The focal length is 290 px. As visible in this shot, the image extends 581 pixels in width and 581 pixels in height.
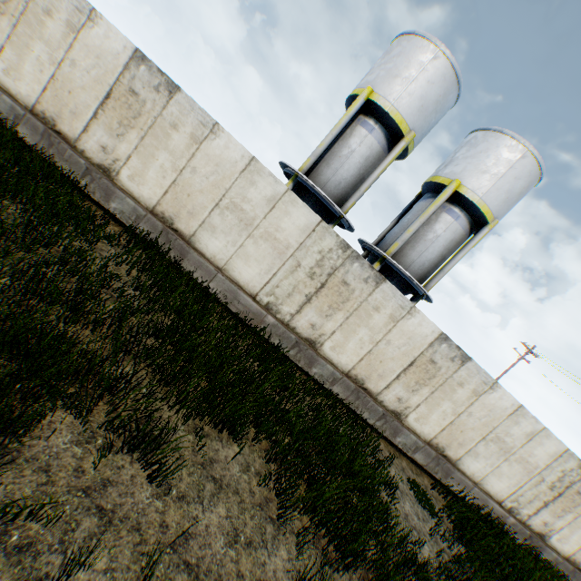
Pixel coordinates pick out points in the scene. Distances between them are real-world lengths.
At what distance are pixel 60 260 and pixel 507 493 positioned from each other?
1433cm

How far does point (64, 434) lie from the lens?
296 cm

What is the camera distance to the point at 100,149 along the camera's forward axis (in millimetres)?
7539

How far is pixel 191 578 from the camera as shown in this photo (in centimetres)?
277

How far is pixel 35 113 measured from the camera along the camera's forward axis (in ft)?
24.1

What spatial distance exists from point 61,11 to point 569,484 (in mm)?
20110

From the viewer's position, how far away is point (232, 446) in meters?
4.50

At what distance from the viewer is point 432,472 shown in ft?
31.8

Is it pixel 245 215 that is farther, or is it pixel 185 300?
pixel 245 215

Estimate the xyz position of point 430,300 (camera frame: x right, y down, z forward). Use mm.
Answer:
(7314, 544, 15148)

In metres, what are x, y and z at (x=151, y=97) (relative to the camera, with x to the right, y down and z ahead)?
(-3.49, -4.84, 7.29)

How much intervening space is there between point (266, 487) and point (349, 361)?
507 cm

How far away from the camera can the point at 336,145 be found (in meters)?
13.5

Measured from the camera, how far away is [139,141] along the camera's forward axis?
7.50m

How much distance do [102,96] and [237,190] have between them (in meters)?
3.98

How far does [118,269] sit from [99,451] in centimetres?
412

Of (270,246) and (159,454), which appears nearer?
(159,454)

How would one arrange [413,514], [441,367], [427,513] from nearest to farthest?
[413,514] < [427,513] < [441,367]

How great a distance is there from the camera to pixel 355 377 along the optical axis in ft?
29.4

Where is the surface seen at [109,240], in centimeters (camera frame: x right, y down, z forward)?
(-422, -117, 677)

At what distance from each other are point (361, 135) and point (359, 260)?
805 centimetres

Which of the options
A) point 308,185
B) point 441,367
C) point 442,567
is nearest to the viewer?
point 442,567

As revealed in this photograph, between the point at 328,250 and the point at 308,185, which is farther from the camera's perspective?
the point at 308,185
